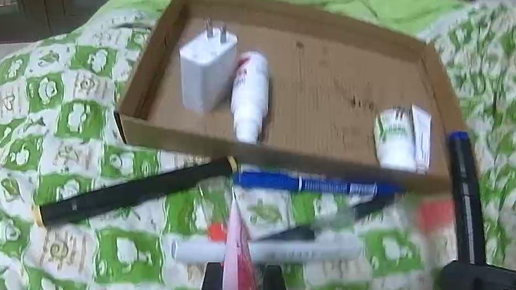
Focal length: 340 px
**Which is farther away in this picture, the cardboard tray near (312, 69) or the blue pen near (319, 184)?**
the cardboard tray

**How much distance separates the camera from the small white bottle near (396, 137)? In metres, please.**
around 0.257 m

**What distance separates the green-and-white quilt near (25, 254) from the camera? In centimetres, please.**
around 18.4 cm

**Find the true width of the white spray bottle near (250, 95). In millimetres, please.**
around 30 mm

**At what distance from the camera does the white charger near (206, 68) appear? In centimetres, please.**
around 23.9 cm

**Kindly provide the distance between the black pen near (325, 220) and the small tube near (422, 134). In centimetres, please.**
around 14.5 cm

